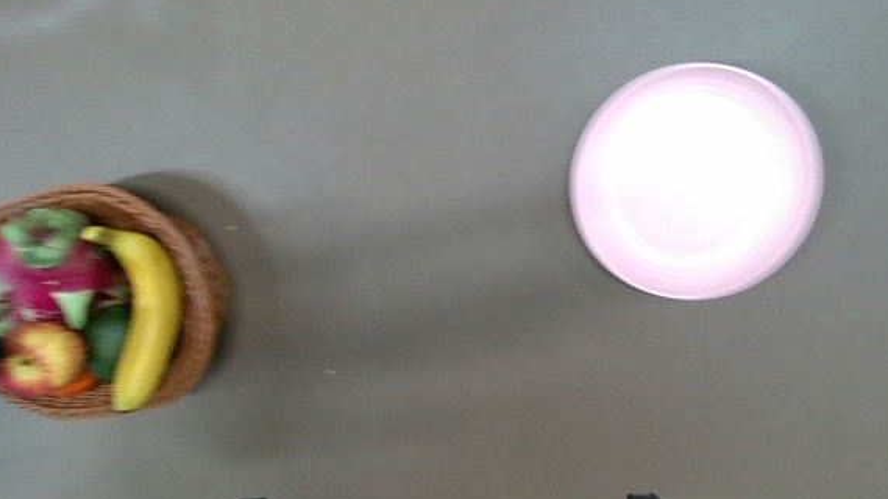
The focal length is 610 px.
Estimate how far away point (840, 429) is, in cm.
55.0
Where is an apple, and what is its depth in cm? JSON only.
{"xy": [46, 353], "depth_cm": 59.6}
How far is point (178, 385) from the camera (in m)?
0.63
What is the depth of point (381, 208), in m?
0.59
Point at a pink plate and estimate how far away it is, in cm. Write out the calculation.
Location: (695, 186)
Edge pixels: (570, 181), (821, 181)
Size in the image = 821 - 570 = 251 px
Real size ≈ 20.2 cm
Distance from the camera = focal length * real size / size in the image = 610 * 20.2 / 251 = 49.1 cm
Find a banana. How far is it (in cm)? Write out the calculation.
Location: (158, 290)
Edge pixels: (125, 232), (157, 389)
Size in the image = sqrt((157 - 125)^2 + (389 - 232)^2) = 160 px
Real size ≈ 16.9 cm
Distance from the camera = focal length * real size / size in the image = 610 * 16.9 / 160 = 64.4 cm
